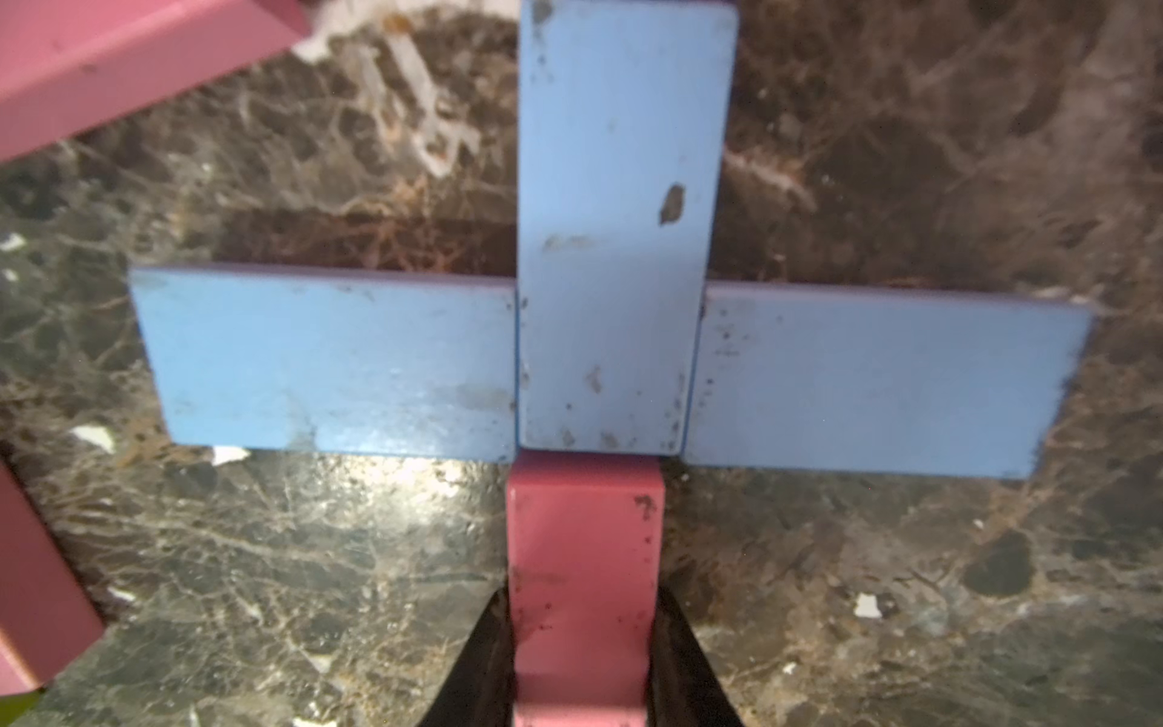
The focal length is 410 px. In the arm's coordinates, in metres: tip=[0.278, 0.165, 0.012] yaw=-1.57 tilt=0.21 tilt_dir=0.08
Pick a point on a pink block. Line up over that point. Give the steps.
Pink block: pixel (581, 534)
Spot straight below the gripper: (578, 606)
Error right in the picture ≈ 0.001 m
Error up in the picture ≈ 0.029 m
Picture right, in the arm's axes = (cos(yaw), sin(yaw)) = (cos(-1.57), sin(-1.57)) = (0.001, -1.000)
Picture up, in the arm's axes = (-sin(yaw), cos(yaw)) = (1.000, 0.001)
Move = error right × picture right + error up × picture up = 0.001 × (0.001, -1.000) + 0.029 × (1.000, 0.001) = (0.029, -0.001) m
Target = tip + move = (0.278, 0.165) + (0.029, -0.001) = (0.307, 0.164) m
Length of the move = √(0.029² + (-0.001)²) = 0.029 m
Already lined up (within 0.02 m)? 0.029 ≥ 0.02, so no
